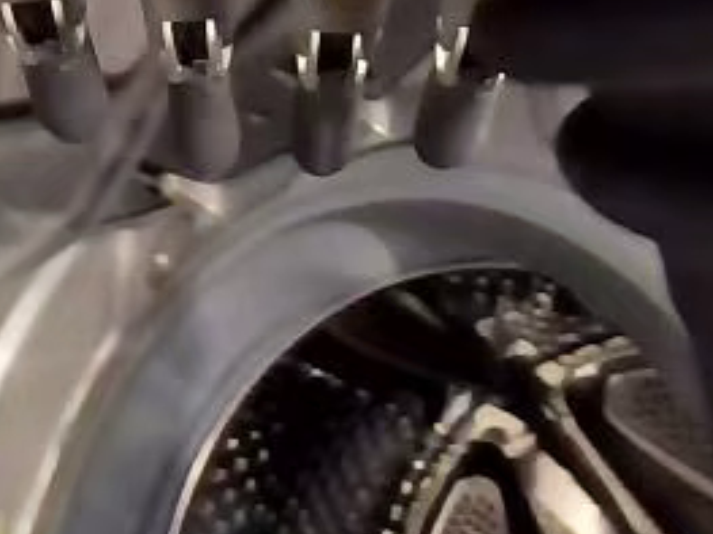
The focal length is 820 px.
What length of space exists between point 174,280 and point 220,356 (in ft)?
0.139

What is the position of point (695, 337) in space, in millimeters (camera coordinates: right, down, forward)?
(32, 7, 78)

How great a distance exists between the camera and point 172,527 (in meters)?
0.388

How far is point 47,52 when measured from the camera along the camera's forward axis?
14.0 cm

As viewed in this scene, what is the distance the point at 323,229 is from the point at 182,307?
7.7 centimetres

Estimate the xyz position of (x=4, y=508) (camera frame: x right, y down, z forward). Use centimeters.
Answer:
(-17.0, 11.7, 39.3)

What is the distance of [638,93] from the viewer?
2.66 inches

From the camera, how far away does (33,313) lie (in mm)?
420

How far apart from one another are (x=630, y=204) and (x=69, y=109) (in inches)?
4.53

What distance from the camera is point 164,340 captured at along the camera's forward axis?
0.386 m

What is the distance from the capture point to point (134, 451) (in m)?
0.386

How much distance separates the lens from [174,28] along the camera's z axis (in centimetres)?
14.9

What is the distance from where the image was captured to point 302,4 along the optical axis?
5.64 inches

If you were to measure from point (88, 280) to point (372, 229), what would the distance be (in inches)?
5.91

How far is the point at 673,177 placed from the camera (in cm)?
6.9

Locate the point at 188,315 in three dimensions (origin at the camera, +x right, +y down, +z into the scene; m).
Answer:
(-0.080, 0.024, 0.385)
